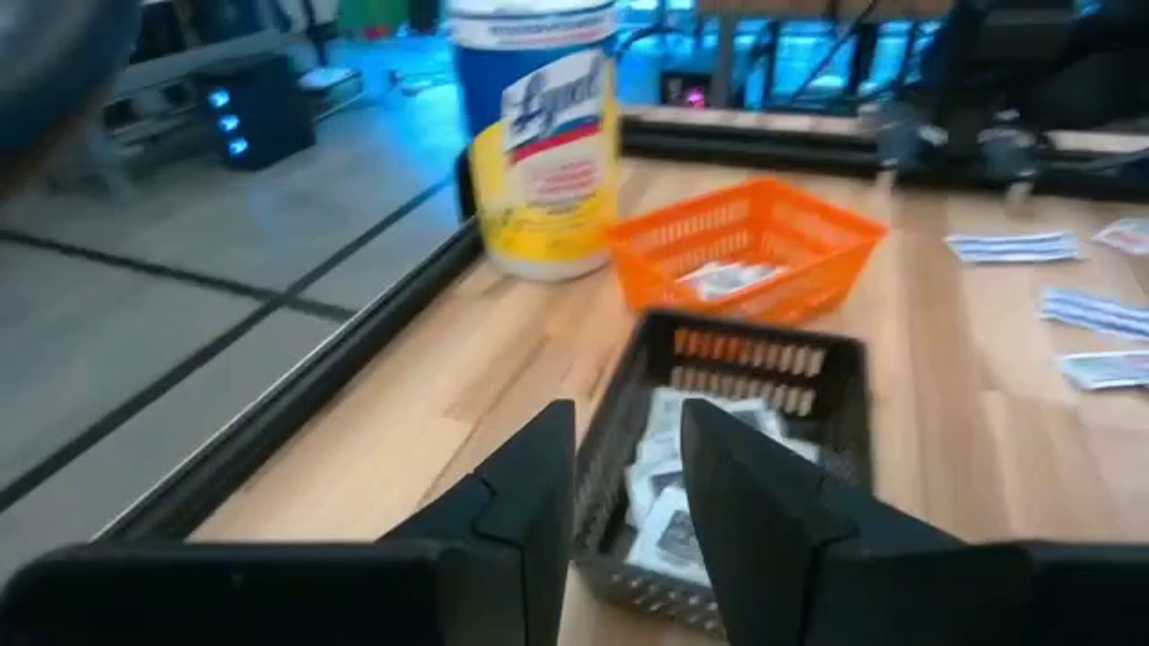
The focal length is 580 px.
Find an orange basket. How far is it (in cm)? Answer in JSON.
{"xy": [756, 223], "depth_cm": 45.3}
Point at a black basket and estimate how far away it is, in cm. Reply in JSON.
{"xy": [724, 357], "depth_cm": 31.5}
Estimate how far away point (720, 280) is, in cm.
41.3
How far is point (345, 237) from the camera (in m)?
2.439
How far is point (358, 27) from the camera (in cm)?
468.0
